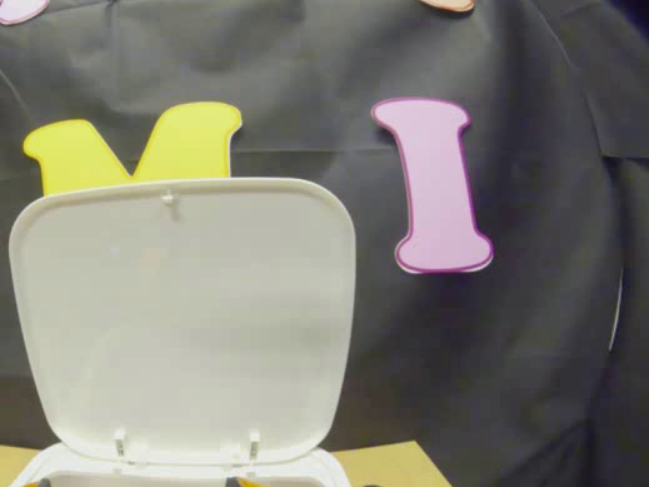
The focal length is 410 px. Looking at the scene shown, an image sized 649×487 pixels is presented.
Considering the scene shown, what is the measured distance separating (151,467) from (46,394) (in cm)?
9.1

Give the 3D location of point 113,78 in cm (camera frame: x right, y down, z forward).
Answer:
(-30.6, -32.8, 55.1)

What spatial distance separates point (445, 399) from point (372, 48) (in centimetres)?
67.2

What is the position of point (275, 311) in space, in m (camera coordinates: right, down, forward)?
(-0.026, 0.041, 0.214)

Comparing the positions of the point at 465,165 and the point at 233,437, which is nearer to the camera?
the point at 233,437

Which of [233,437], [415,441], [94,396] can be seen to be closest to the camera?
[94,396]

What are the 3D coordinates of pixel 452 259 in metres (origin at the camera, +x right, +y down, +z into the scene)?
(0.203, 0.019, 0.603)

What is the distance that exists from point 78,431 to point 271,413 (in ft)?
0.428

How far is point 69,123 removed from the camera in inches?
20.82

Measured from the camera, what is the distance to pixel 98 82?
544mm

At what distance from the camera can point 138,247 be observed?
191 mm

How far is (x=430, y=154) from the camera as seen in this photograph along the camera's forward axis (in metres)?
0.601

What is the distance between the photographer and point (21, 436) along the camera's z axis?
1.595 feet

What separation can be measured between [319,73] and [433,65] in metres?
0.208

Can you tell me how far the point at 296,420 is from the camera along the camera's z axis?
0.228 meters

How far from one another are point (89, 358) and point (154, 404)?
52 millimetres

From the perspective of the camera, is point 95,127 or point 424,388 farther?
point 424,388

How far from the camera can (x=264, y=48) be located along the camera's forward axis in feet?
1.965

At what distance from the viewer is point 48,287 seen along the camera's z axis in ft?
0.584

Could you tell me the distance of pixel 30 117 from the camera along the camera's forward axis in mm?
514

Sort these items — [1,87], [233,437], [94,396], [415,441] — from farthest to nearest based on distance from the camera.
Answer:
1. [415,441]
2. [1,87]
3. [233,437]
4. [94,396]

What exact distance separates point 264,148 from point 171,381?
0.457 metres

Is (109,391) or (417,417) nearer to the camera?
(109,391)
